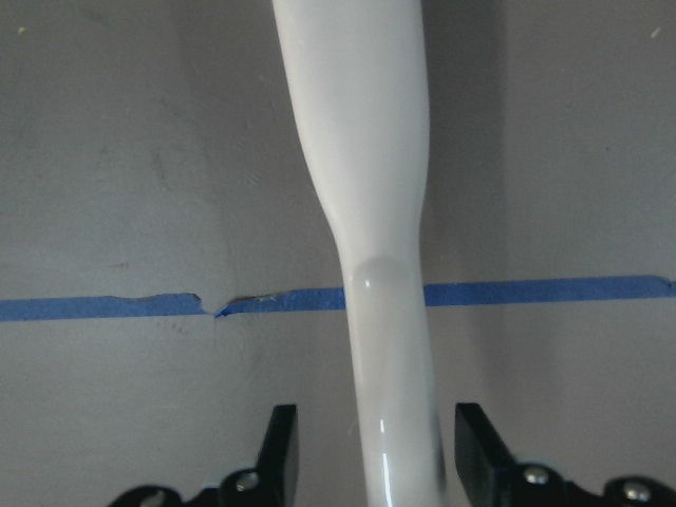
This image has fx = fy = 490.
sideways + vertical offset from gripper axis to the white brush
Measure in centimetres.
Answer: left by 0.8 / up by 11.5
